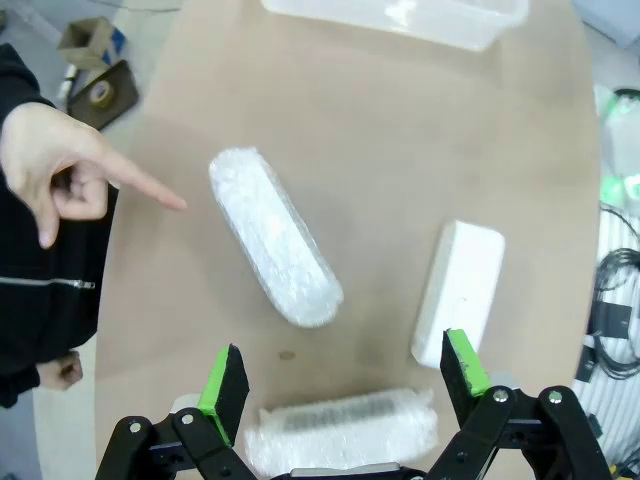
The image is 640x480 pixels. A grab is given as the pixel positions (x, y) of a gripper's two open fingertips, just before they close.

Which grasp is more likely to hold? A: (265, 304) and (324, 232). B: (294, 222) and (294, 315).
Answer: A

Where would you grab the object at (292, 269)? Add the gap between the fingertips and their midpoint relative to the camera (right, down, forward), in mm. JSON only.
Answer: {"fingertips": [[241, 257], [312, 215]], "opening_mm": 77, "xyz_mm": [-40, -7, 333]}

